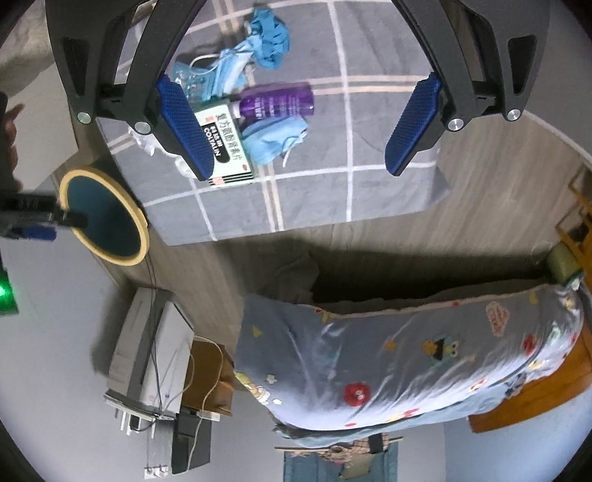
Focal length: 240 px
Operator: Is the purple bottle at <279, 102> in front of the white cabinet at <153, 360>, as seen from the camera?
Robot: yes
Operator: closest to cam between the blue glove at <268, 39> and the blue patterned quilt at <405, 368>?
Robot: Should be the blue glove.
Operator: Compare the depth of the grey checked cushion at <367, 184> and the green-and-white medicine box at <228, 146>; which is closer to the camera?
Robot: the green-and-white medicine box
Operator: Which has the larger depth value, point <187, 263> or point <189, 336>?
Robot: Point <189, 336> lies farther out.
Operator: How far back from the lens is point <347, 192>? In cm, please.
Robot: The camera is 35.6 centimetres from point <347, 192>.
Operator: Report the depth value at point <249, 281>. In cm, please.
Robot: 91.7 centimetres.
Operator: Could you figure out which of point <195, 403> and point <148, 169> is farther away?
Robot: I think point <195, 403>.
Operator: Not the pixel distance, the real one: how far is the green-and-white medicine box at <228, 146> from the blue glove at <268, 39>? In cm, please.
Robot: Looks like 14.3 centimetres.
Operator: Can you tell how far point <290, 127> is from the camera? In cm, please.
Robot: 27.5 centimetres.
